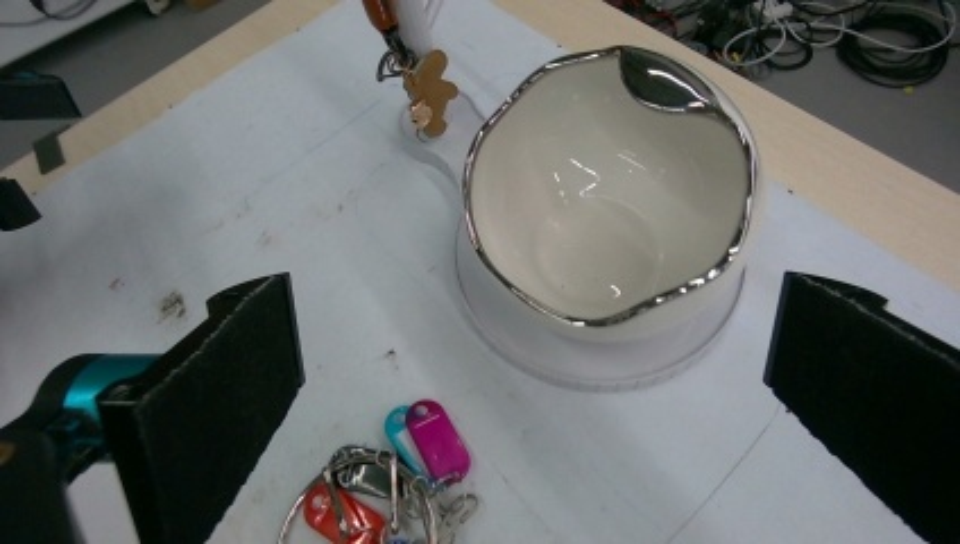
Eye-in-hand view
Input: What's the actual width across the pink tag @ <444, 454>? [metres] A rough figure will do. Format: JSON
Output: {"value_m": 0.02}
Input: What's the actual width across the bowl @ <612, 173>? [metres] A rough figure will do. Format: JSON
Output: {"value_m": 0.12}
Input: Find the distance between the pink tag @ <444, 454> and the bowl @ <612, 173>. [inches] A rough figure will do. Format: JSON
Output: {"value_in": 7}
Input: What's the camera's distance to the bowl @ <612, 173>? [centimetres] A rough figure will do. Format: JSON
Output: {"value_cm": 27}
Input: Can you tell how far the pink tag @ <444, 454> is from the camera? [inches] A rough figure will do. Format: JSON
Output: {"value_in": 10}
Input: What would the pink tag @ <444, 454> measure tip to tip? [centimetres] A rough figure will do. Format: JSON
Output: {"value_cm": 5}
